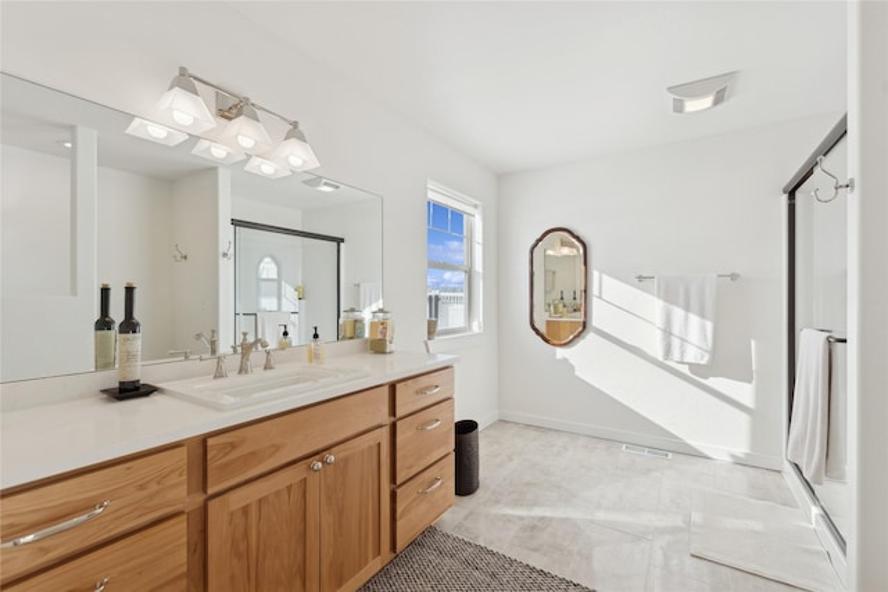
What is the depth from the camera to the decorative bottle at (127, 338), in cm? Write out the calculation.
Edges: (129, 282), (129, 392)
True size across the line of sight: about 35.1 cm
Size in the image = 392 - 282 = 110 px
Focal length: about 390 px
Depth = focal length * true size / size in the image = 390 * 35.1 / 110 = 124.4 cm
